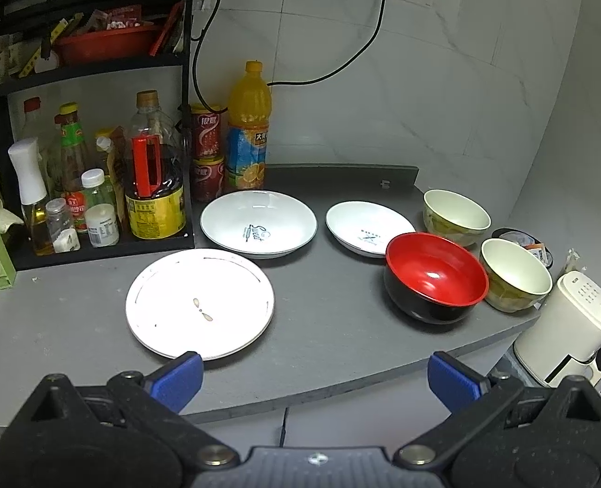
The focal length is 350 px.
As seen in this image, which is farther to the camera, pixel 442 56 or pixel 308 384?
pixel 442 56

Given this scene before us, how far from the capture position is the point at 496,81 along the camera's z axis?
0.761 m

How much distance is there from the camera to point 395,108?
0.740 m

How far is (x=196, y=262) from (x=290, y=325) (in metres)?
0.168

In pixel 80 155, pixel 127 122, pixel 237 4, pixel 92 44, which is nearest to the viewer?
pixel 92 44

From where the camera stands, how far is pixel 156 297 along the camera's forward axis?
436mm

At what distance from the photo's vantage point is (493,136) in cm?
87.6

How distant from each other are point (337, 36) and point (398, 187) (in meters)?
0.407

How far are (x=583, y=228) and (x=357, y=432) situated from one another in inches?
37.21

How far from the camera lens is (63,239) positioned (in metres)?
0.463

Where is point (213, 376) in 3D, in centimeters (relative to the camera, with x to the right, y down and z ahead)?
(-10.2, 15.1, 36.9)

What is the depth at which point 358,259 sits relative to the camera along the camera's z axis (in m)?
0.578

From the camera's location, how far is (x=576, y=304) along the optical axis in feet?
1.859

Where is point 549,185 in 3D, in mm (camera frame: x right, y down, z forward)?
(845, -218, 945)

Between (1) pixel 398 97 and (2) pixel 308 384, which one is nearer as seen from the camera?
(2) pixel 308 384

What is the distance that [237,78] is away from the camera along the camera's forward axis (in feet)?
1.964

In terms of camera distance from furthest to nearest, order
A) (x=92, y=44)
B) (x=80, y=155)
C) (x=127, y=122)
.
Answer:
(x=127, y=122) > (x=80, y=155) > (x=92, y=44)

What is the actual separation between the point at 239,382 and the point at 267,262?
218 mm

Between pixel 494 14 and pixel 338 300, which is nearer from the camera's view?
pixel 338 300

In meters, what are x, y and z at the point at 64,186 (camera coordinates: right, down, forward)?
(-0.389, -0.101, 0.466)

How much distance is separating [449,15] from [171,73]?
0.616 m

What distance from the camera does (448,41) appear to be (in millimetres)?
659

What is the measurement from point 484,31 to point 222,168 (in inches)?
28.57
